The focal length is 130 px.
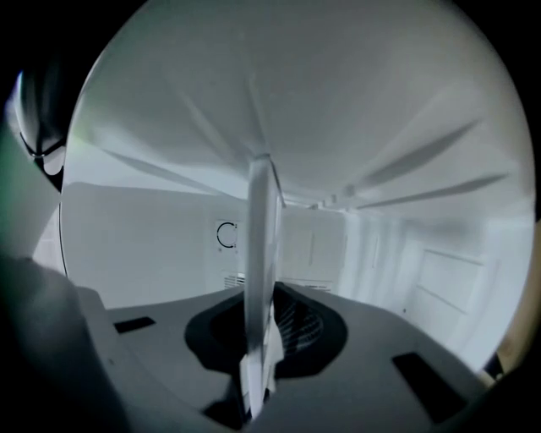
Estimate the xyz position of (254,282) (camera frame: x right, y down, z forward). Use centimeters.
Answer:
(-1.1, 3.8, 7.2)

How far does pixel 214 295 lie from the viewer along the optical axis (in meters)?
0.07

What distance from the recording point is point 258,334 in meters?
0.07

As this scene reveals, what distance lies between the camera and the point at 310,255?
205mm

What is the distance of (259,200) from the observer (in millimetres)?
71

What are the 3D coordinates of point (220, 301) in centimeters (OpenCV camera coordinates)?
(-3.2, 5.1, 6.7)

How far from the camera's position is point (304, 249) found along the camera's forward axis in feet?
0.67

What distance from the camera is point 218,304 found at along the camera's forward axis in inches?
2.51

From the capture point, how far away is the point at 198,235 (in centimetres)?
19.9

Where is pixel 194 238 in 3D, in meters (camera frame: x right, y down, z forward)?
(-0.133, 0.035, 0.199)

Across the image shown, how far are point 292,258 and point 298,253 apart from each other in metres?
0.01

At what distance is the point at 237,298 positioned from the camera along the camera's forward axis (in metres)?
0.07

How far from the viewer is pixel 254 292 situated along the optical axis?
0.236 feet
